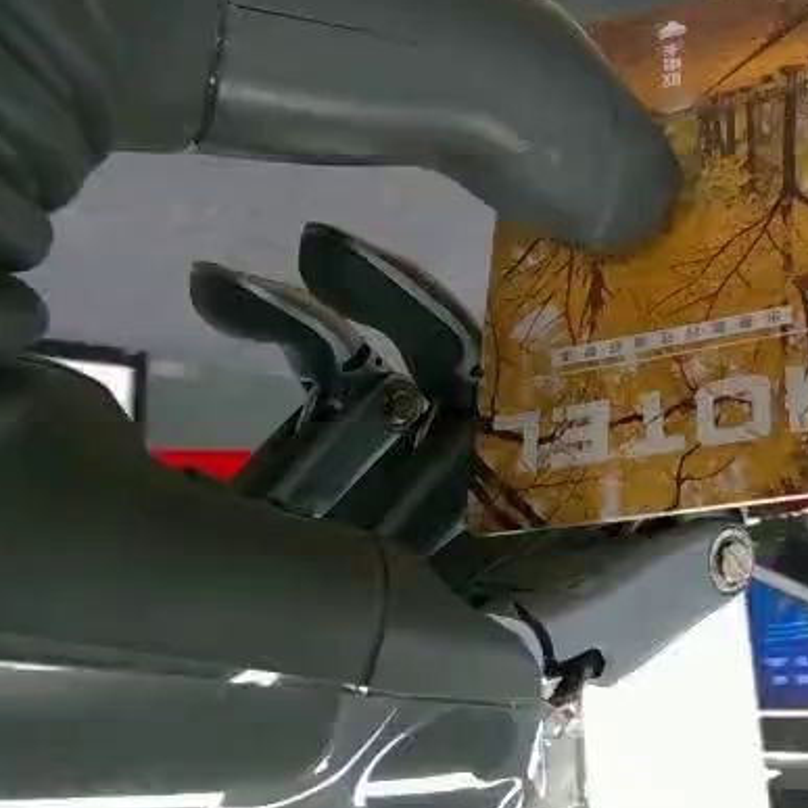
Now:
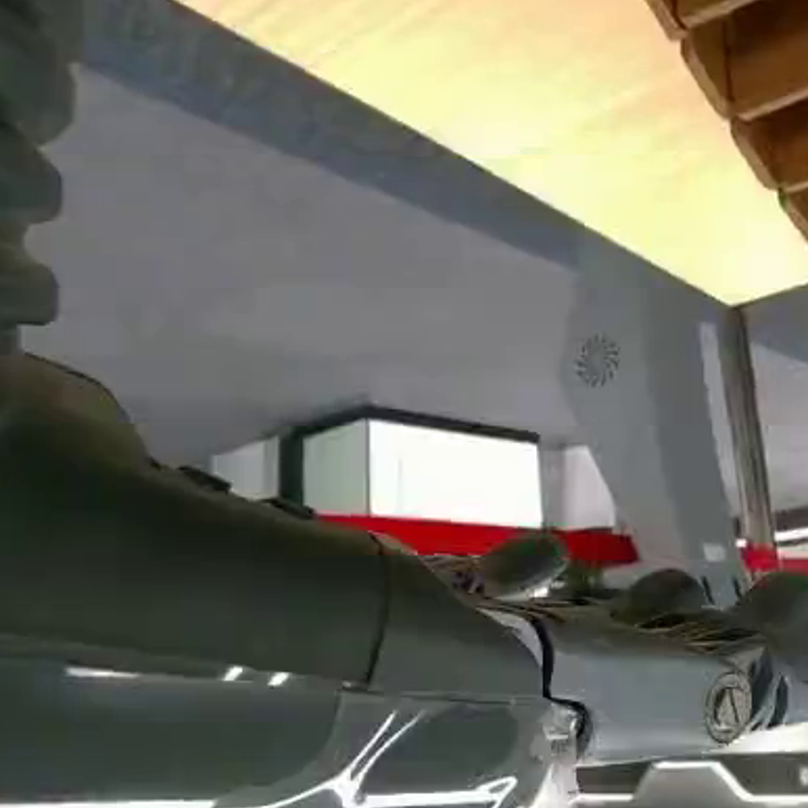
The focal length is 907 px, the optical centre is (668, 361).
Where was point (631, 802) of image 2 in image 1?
out of view
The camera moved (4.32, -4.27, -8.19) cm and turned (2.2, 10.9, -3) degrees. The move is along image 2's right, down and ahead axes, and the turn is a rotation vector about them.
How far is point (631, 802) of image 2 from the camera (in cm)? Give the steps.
Same point in image 1: out of view, so can't triangulate
Depth ≈ 837.0 cm
